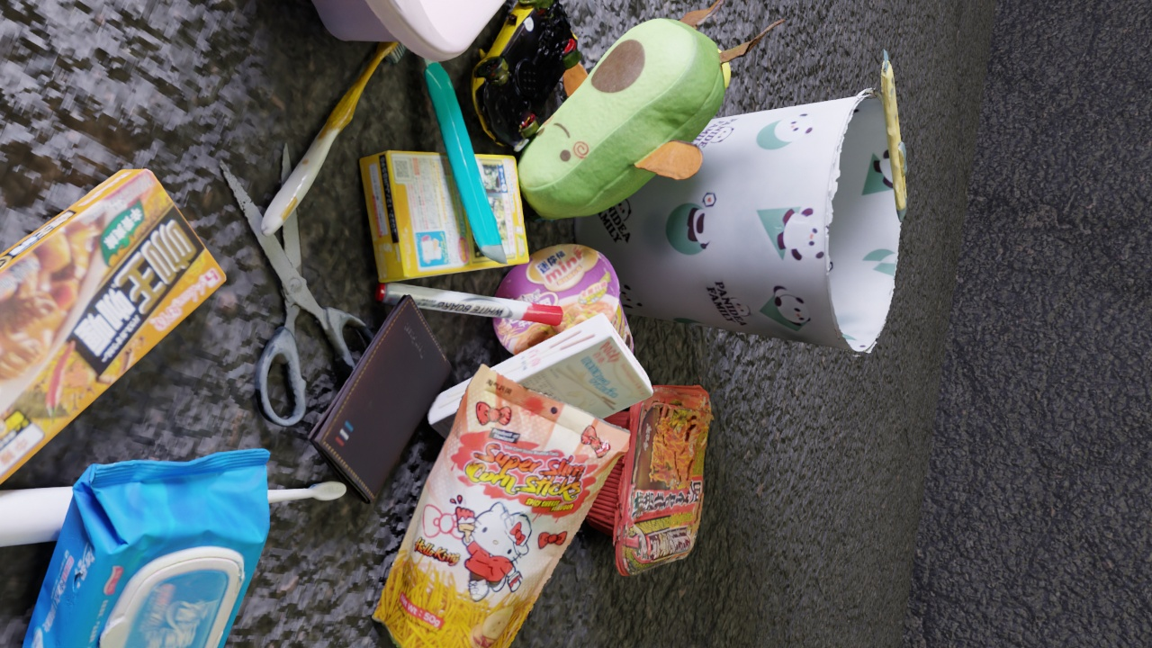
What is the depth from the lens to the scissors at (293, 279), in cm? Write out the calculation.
Edges: (229, 168), (270, 422)
Physical span across the line of sight ≈ 16.3 cm
Span in the image = √((270 - 229)² + (422 - 168)²) = 257 px
Focal length ≈ 830 px
Distance from the camera = focal length · physical span / span in the image = 830 · 16.3 / 257 = 52.6 cm
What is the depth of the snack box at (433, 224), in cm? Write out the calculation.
Edges: (367, 216), (523, 216)
Physical span across the line of sight ≈ 11.6 cm
Span in the image = 523 - 367 = 156 px
Distance from the camera = focal length · physical span / span in the image = 830 · 11.6 / 156 = 61.7 cm
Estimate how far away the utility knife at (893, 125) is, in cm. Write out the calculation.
Edges: (883, 53), (905, 214)
Physical span across the line of sight ≈ 14.3 cm
Span in the image = √((905 - 883)² + (214 - 53)²) = 162 px
Distance from the camera = focal length · physical span / span in the image = 830 · 14.3 / 162 = 73.3 cm
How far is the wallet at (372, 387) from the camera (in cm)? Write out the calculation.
Edges: (431, 332), (337, 472)
Physical span across the line of sight ≈ 11.7 cm
Span in the image = √((431 - 337)² + (472 - 332)²) = 169 px
Distance from the camera = focal length · physical span / span in the image = 830 · 11.7 / 169 = 57.5 cm
